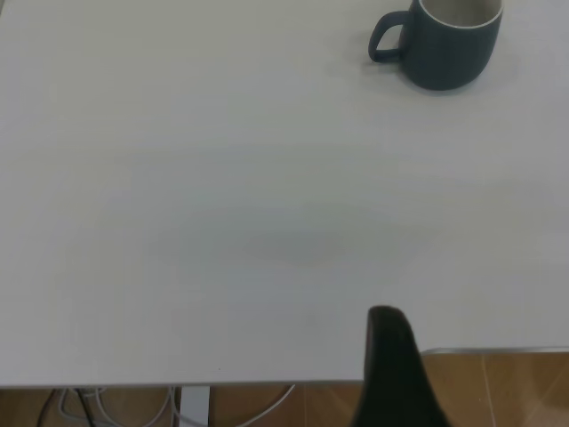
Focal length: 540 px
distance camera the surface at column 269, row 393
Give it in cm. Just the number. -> 142.1
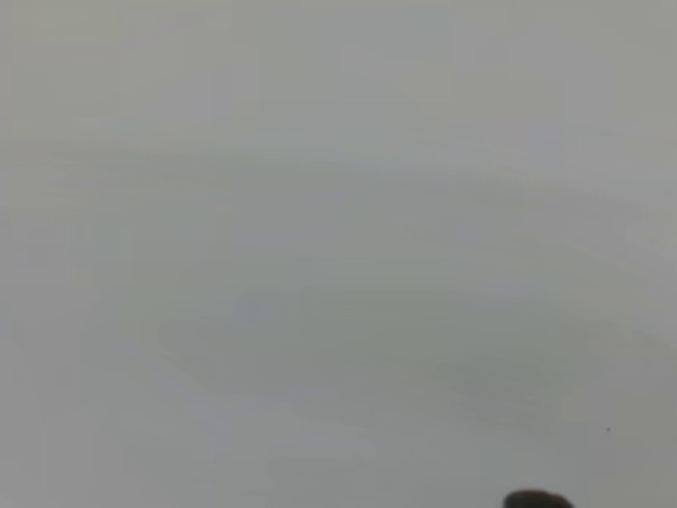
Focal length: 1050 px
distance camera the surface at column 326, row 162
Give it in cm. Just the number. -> 56.1
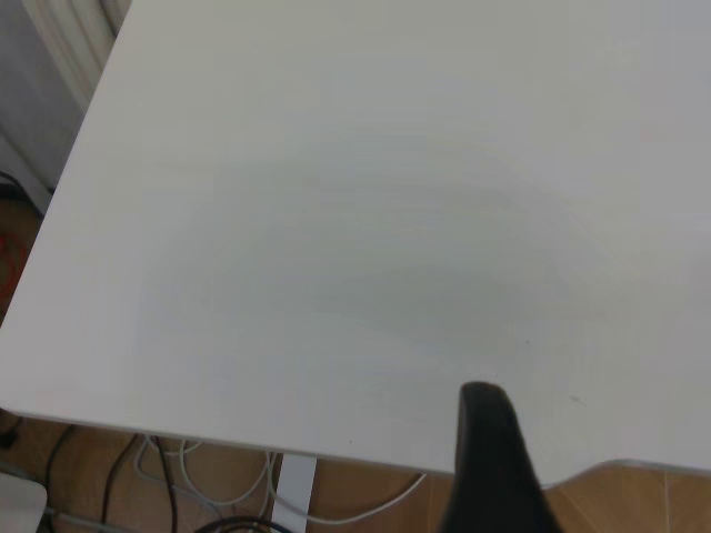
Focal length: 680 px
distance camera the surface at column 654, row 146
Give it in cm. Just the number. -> 55.4
